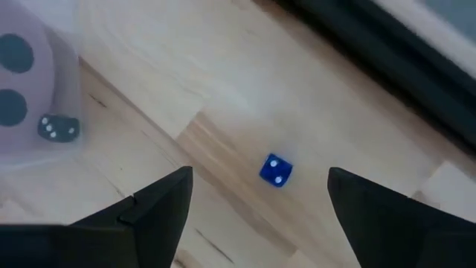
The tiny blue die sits 15 mm from the gripper's fingertips.
